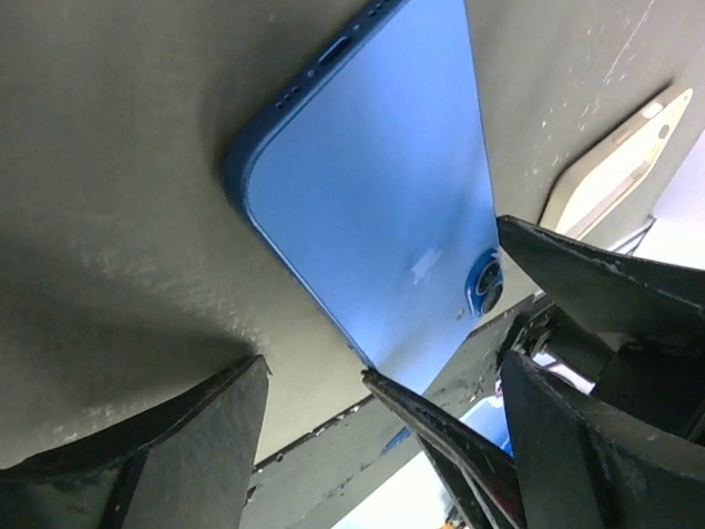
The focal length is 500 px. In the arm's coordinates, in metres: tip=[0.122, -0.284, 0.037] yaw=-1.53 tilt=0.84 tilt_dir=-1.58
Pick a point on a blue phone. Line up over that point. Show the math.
Blue phone: pixel (360, 176)
Spot straight below the gripper: (315, 315)
Offset right in the picture ~ 0.009 m
Offset up in the picture ~ 0.057 m
Picture right, in the arm's axes = (cos(yaw), sin(yaw)) = (cos(-1.53), sin(-1.53)) = (0.041, -0.999)
Picture up, in the arm's axes = (-sin(yaw), cos(yaw)) = (0.999, 0.041)
Move = offset right * picture right + offset up * picture up = 0.009 * (0.041, -0.999) + 0.057 * (0.999, 0.041) = (0.057, -0.007) m
New position = tip + move = (0.122, -0.284) + (0.057, -0.007) = (0.179, -0.291) m
Length of the move = sqrt(0.057**2 + (-0.007)**2) = 0.057 m
Lined up before the move (within 0.02 m)? 0.057 >= 0.02, so no
